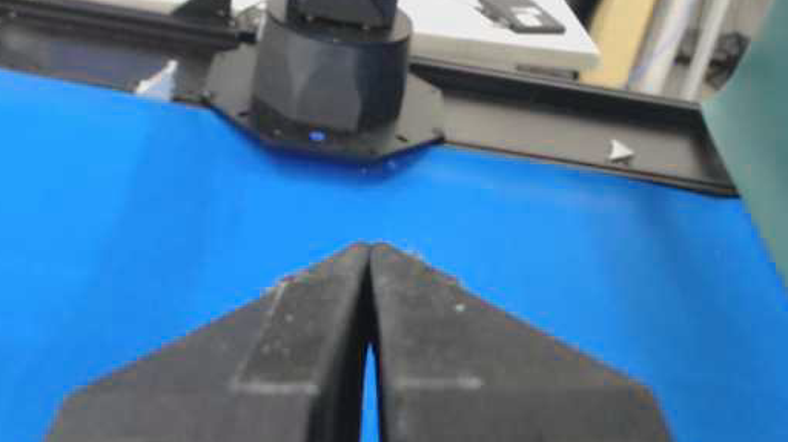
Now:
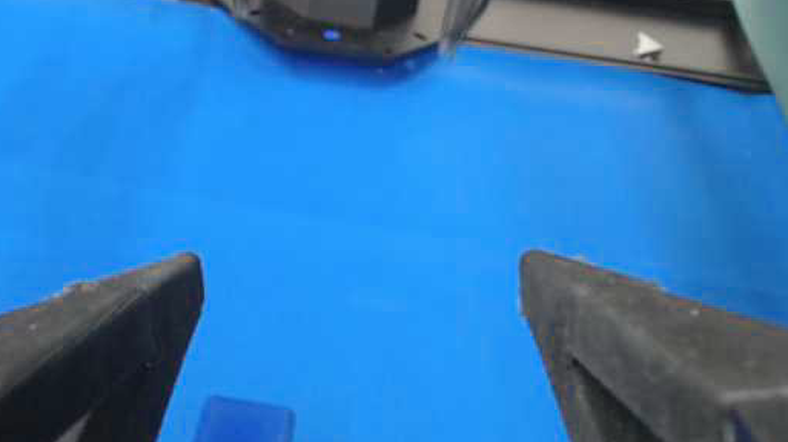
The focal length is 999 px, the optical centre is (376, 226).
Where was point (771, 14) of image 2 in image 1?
[737, 123]
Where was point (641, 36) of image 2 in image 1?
[614, 142]
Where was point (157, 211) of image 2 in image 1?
[146, 301]
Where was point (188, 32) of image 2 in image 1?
[179, 132]
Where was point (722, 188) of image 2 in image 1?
[694, 286]
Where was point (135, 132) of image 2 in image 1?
[126, 225]
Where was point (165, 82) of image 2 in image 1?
[156, 178]
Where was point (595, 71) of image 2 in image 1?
[570, 174]
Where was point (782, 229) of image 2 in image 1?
[752, 327]
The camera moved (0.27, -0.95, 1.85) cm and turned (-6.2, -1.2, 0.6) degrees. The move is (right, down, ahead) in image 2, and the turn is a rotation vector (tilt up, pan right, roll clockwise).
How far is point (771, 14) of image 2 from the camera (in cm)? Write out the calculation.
In image 1: (737, 123)
Lens distortion: small
With the camera's turn undone = (737, 123) rotated by (6.2, 1.2, -0.6) degrees = (766, 7)
Parallax in y = 7 − 14 = -7 px, too small to triangulate
Estimated depth ≈ 81.8 cm
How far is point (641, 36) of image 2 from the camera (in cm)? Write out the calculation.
In image 1: (614, 142)
Lens distortion: small
With the camera's turn undone = (614, 142) rotated by (6.2, 1.2, -0.6) degrees = (639, 28)
Parallax in y = 28 − 36 = -8 px, too small to triangulate
Estimated depth ≈ 81.3 cm
